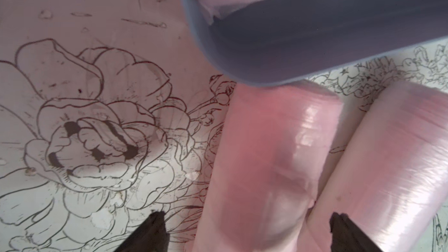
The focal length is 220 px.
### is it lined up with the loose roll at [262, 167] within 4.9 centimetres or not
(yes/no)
Yes.

